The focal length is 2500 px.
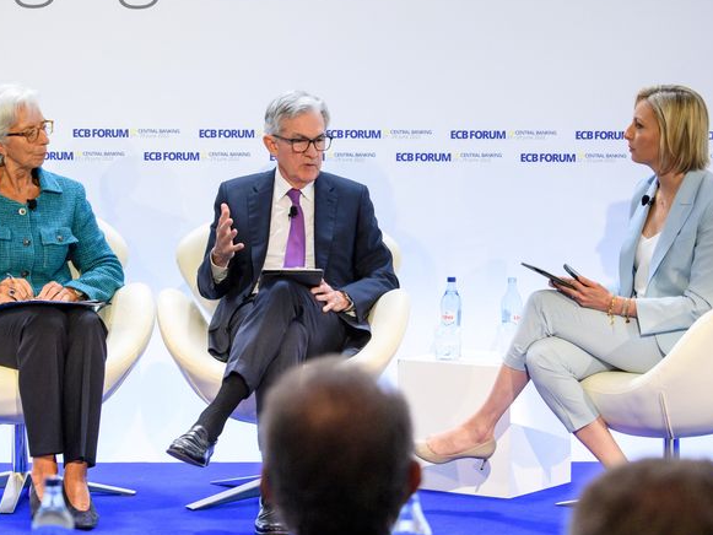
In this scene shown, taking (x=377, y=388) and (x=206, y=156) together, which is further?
(x=206, y=156)

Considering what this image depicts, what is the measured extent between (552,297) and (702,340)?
743 mm

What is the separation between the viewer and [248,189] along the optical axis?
30.3ft

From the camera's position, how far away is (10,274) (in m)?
8.87

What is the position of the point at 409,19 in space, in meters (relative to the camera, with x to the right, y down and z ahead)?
(0.23, -1.07, 10.75)

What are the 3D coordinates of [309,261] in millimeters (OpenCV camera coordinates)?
(-170, -20, 9108)

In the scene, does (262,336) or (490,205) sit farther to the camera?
(490,205)

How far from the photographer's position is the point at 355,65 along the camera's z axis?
10.8 metres

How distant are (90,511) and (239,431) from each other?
3.03 m

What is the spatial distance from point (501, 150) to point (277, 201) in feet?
6.12

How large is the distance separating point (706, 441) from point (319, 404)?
847 cm

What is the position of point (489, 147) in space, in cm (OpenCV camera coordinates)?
(57, -52, 1086)

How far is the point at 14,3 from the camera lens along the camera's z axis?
10576 mm

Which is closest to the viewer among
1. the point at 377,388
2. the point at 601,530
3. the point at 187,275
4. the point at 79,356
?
the point at 601,530

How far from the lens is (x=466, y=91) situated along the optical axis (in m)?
10.8

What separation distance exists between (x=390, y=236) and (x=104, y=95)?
1.38 meters

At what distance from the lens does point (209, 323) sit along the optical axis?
946cm

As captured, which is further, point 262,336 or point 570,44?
point 570,44

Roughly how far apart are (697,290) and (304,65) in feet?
9.49

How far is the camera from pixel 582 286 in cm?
842

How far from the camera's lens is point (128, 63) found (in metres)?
10.6

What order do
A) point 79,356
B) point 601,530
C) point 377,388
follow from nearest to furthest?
point 601,530, point 377,388, point 79,356

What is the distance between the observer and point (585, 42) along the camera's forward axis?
1083 centimetres
